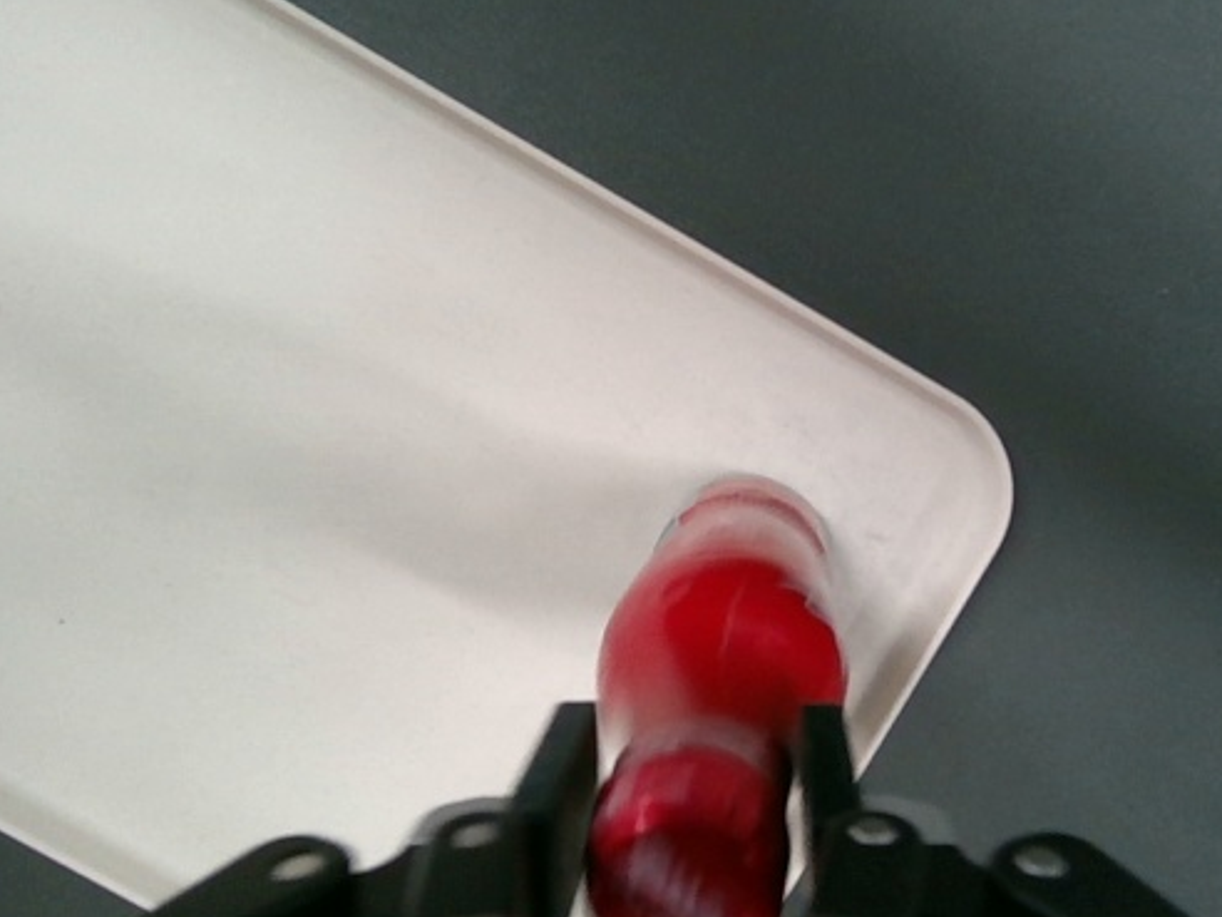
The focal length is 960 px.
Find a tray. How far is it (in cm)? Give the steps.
Location: (331, 401)
Edges: (80, 871), (512, 136)
Size in pixels = sqrt((512 - 80)^2 + (871 - 136)^2) = 853 px
Actual size: about 27.3 cm
Depth = focal length * actual size / size in pixels = 960 * 27.3 / 853 = 30.7 cm
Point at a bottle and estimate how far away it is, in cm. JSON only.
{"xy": [719, 644], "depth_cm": 16.7}
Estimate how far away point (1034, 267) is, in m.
0.31
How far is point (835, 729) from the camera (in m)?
0.14
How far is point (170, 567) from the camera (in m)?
0.30
